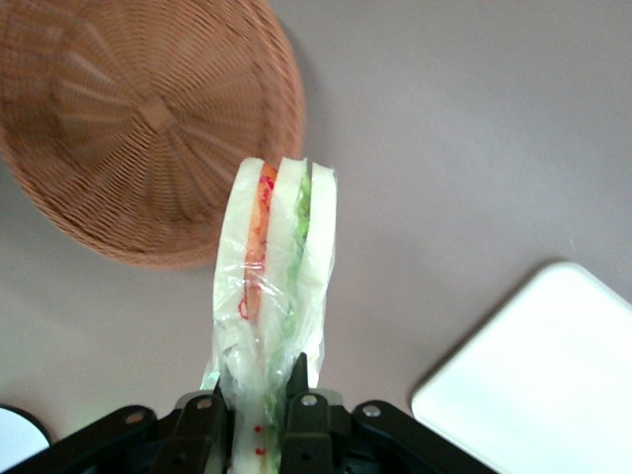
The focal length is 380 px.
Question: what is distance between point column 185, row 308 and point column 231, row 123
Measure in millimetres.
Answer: Close to 229 mm.

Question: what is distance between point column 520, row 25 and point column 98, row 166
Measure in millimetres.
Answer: Close to 436 mm.

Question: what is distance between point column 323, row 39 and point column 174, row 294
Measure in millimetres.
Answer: Close to 326 mm.

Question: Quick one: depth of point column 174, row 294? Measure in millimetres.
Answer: Maybe 459 mm.

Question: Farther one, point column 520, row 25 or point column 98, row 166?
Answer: Point column 98, row 166 is farther.

